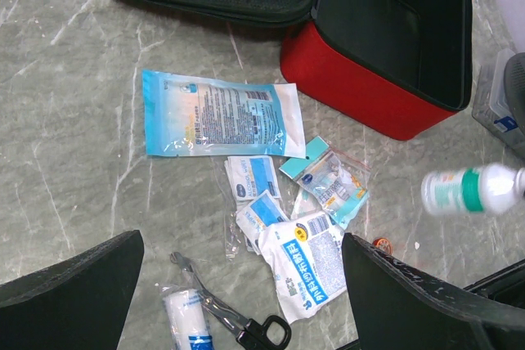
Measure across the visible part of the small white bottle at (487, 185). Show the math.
Physical size ≈ 4.1 cm
Edge pixels: (487, 165), (488, 212)
Size in the image = √((488 − 487)² + (212 − 165)²) = 47 px
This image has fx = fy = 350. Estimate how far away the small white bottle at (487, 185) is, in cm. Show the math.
Depth = focal length × physical size / size in the image = 350 × 4.1 / 47 = 30.5 cm
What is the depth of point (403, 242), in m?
0.44
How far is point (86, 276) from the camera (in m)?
0.10
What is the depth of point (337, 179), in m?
0.40
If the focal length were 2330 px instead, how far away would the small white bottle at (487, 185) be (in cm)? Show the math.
Depth = focal length × physical size / size in the image = 2330 × 4.1 / 47 = 203.3 cm
